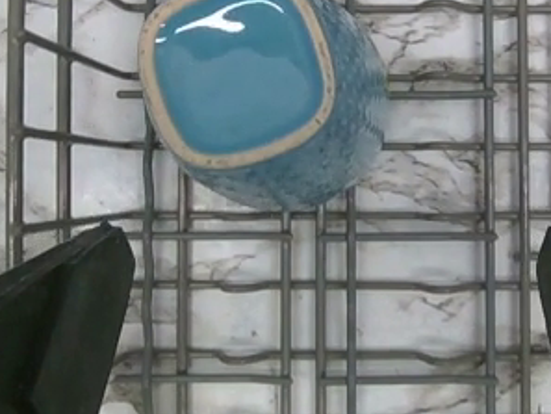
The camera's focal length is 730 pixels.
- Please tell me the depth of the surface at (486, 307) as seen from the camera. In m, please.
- About 0.296 metres from the camera.
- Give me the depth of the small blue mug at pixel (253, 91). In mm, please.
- That's 190 millimetres.
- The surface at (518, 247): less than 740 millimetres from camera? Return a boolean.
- true
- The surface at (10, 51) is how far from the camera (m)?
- Its depth is about 0.222 metres.
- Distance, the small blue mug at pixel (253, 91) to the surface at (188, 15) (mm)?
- Close to 26 millimetres.
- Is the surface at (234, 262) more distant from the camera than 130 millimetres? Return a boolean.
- true
